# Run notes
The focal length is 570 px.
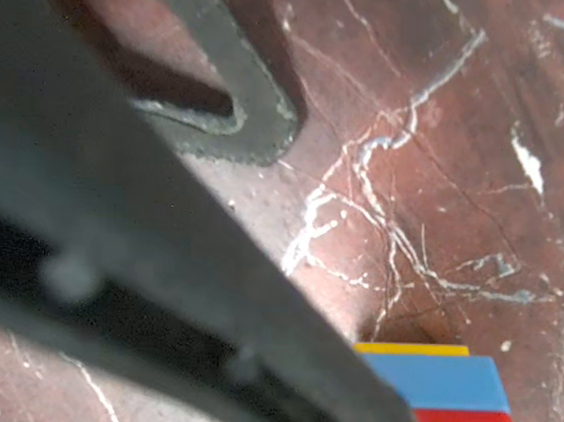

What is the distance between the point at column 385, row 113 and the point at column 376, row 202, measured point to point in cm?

Between the point at column 385, row 113 and the point at column 376, row 202, the distance is 2.1 cm.

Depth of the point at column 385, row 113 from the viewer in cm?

Seen from the camera, the point at column 385, row 113 lies at a depth of 14.4 cm.

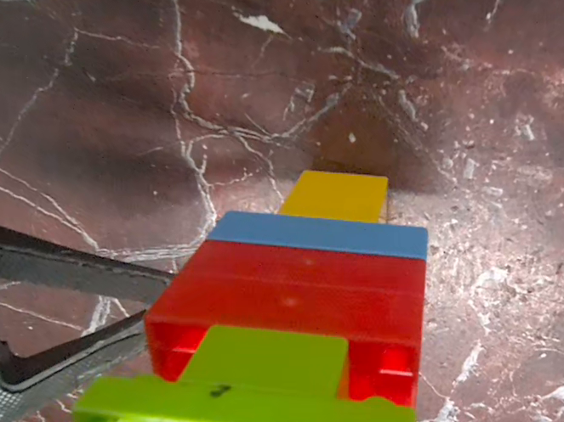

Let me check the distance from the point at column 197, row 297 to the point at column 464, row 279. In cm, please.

Going straight from the point at column 197, row 297 to the point at column 464, row 279 covers 12.1 cm.

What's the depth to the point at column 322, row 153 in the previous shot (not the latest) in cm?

The point at column 322, row 153 in the previous shot (not the latest) lies at roughly 14.9 cm from the camera.

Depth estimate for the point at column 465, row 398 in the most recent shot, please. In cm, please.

From the lens, the point at column 465, row 398 in the most recent shot is about 24.2 cm away.

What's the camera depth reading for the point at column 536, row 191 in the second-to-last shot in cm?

In camera coordinates, the point at column 536, row 191 in the second-to-last shot has a depth of 13.9 cm.

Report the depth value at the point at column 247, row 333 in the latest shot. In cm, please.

The point at column 247, row 333 in the latest shot is at a depth of 13.0 cm.

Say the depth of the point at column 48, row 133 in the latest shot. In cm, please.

The image puts the point at column 48, row 133 in the latest shot at a depth of 24.6 cm.

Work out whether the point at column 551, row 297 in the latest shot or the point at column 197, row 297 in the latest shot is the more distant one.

Measured from the camera, the farther of the point at column 551, row 297 in the latest shot and the point at column 197, row 297 in the latest shot is the point at column 551, row 297 in the latest shot.

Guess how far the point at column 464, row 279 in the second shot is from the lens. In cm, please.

The camera depth at the point at column 464, row 279 in the second shot is 22.0 cm.

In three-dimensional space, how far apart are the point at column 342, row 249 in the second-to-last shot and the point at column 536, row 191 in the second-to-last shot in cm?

The segment joining the point at column 342, row 249 in the second-to-last shot and the point at column 536, row 191 in the second-to-last shot has a length of 5.3 cm.

